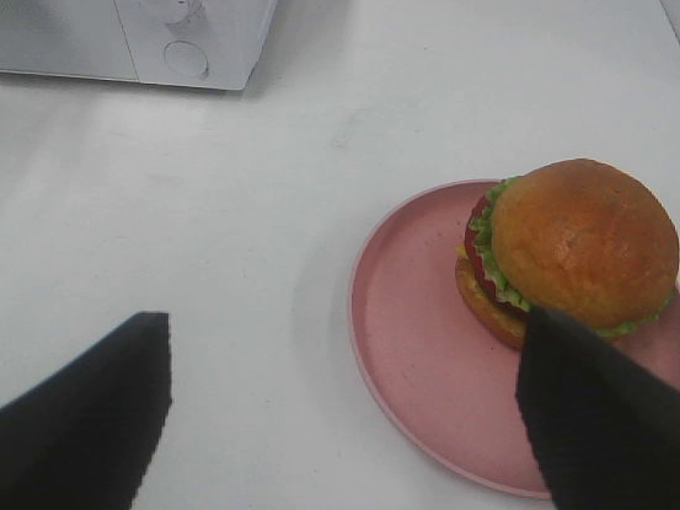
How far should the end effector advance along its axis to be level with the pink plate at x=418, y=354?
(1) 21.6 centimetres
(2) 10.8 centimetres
1
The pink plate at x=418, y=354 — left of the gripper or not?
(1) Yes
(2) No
2
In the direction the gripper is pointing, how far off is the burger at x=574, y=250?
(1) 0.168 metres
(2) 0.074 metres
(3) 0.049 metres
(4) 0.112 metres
1
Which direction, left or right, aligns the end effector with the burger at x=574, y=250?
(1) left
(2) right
2
